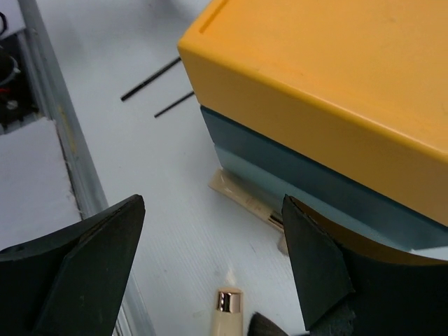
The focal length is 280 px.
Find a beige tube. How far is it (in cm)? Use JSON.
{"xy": [227, 314], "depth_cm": 30.8}
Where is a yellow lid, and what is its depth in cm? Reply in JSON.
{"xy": [341, 80], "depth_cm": 15.7}
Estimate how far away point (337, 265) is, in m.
0.079
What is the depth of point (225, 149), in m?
0.318
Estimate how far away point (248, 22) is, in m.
0.181
